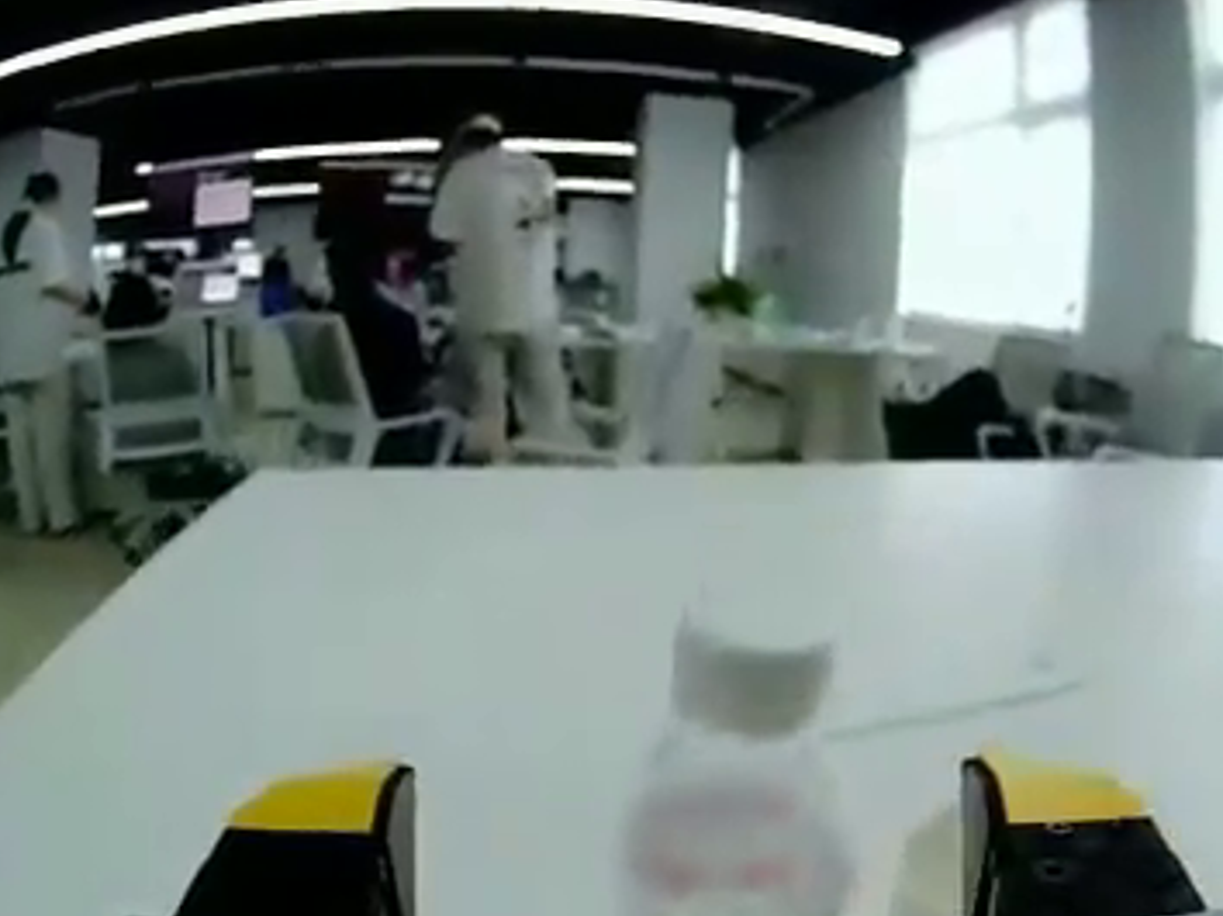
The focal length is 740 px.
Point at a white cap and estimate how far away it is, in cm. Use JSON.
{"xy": [751, 675], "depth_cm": 13.1}
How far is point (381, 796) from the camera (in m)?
0.095
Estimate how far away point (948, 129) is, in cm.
383.9
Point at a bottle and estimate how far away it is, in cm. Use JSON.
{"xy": [737, 858], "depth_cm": 13.5}
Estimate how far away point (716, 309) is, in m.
3.727
